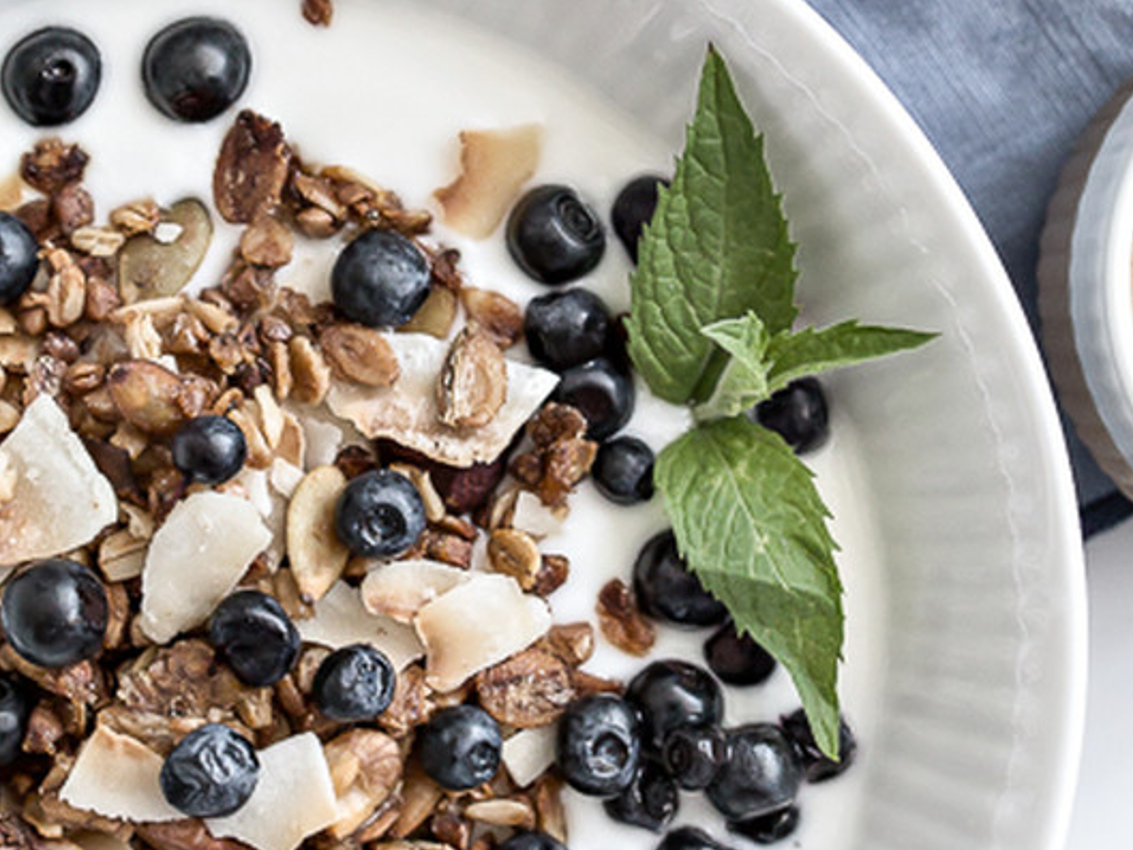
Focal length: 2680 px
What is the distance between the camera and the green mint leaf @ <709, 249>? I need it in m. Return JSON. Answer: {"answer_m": 0.320}
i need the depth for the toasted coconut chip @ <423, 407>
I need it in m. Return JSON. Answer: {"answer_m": 0.321}
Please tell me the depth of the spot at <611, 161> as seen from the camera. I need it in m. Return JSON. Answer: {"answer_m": 0.338}
